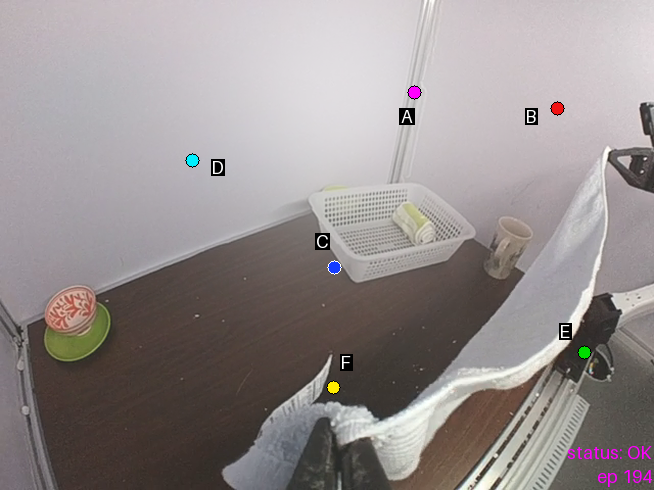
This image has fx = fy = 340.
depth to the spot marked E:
59.2 centimeters
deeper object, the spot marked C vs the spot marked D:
the spot marked C
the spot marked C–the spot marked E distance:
60.1 centimeters
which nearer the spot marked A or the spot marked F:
the spot marked F
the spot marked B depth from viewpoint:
67.7 centimeters
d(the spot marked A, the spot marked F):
87.9 centimeters
